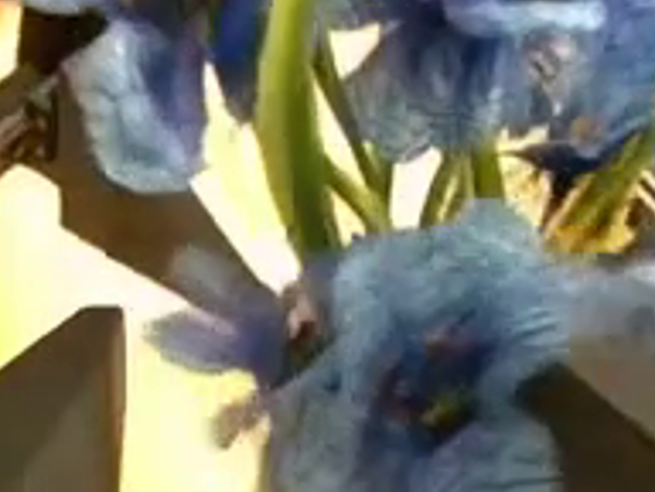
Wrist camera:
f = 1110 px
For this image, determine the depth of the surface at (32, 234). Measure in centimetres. 48.8
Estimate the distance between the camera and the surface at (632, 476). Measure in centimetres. 8.3
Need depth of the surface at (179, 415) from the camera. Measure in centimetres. 44.3
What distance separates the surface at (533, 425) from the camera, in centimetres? 10.0
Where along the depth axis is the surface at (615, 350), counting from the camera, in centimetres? 9.6
